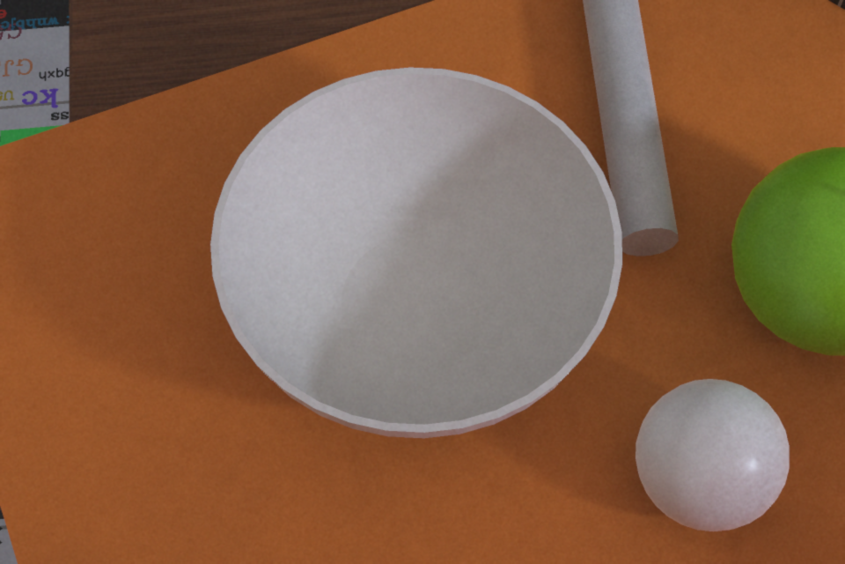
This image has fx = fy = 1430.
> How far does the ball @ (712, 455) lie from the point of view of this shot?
50.9 cm
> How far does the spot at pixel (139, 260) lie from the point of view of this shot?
60.3 cm
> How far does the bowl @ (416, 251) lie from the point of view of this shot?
60.1 cm
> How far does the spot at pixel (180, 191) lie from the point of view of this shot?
61.8 cm
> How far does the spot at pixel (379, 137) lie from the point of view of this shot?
59.5 cm
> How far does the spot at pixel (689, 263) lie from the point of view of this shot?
60.4 cm
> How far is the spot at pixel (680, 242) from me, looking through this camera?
60.9 cm
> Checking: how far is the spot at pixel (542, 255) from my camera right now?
58.7 cm
